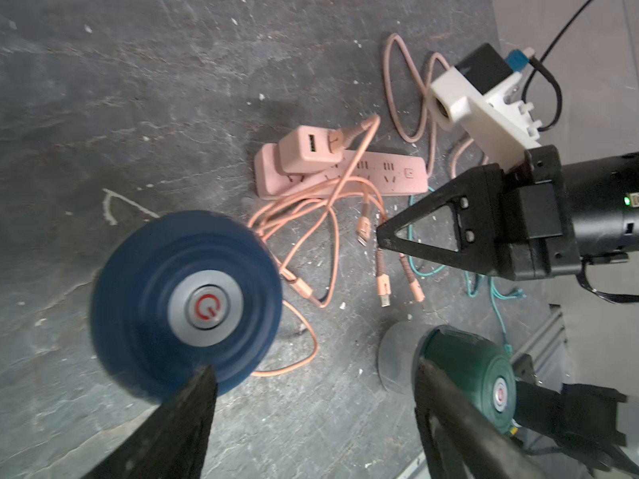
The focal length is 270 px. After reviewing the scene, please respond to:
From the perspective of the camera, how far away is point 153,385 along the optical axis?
4.08 inches

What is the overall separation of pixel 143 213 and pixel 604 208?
296 mm

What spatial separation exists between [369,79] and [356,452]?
41.3 centimetres

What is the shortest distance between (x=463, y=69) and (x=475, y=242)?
4.43 inches

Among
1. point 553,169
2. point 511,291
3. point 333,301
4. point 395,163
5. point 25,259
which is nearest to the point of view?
point 553,169

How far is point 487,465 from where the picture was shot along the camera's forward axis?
0.197 ft

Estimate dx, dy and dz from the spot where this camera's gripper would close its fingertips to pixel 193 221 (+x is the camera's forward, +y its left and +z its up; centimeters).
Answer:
(1.7, 5.3, 5.4)

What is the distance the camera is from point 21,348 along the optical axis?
0.159m

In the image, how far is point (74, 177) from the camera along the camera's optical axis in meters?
0.176

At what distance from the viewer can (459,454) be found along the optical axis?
0.228 ft

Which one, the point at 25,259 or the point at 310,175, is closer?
the point at 25,259

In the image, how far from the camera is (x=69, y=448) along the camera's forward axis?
0.169 metres

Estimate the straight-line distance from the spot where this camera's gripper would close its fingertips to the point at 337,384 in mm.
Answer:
210

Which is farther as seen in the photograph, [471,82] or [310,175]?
[310,175]

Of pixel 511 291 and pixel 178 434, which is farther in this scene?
pixel 511 291

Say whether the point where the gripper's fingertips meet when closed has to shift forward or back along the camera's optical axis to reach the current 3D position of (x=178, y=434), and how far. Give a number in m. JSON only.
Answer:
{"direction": "back", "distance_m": 0.025}

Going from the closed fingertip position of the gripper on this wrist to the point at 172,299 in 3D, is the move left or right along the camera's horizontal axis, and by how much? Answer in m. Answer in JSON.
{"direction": "left", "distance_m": 0.057}

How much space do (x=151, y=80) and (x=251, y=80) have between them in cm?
8.6

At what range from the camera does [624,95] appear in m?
0.513

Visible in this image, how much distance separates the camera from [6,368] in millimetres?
156

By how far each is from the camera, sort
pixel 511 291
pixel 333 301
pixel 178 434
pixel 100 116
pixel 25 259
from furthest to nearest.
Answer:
1. pixel 511 291
2. pixel 333 301
3. pixel 100 116
4. pixel 25 259
5. pixel 178 434

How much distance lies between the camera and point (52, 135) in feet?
0.563

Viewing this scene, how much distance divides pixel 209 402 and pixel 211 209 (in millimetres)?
163

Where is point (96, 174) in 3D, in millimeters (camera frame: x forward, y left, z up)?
(183, 157, 43)

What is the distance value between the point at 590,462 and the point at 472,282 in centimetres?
24.2

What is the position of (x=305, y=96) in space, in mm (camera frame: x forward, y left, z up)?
(288, 15, 147)

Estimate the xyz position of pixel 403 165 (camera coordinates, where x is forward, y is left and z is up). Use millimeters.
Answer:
(327, -102, 86)
